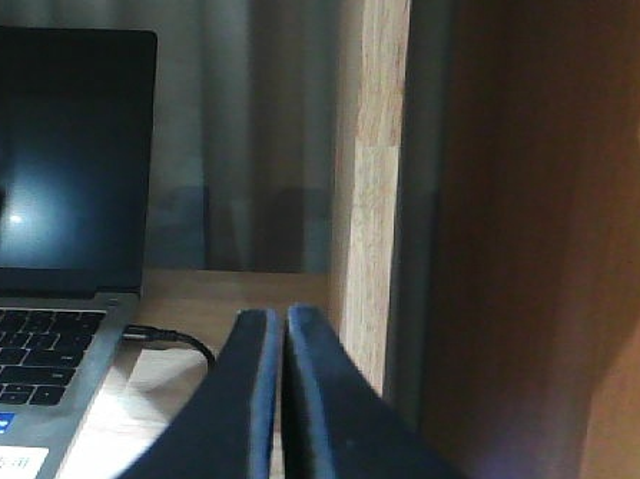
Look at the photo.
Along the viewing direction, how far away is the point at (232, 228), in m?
0.703 m.
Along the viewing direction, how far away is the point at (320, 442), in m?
0.081 m.
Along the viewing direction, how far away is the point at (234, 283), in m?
0.629 m.
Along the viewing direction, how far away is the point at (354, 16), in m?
0.312 m.
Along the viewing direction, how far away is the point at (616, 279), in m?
0.405 m.
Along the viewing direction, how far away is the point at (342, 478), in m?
0.074 m.
